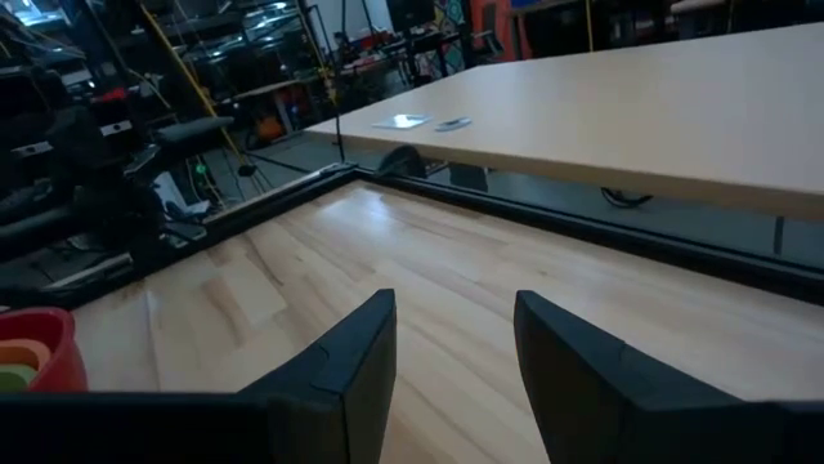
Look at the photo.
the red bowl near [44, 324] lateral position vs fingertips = left by 27 cm
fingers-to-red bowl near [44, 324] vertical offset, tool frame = down by 11 cm
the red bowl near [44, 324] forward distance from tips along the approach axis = 15 cm
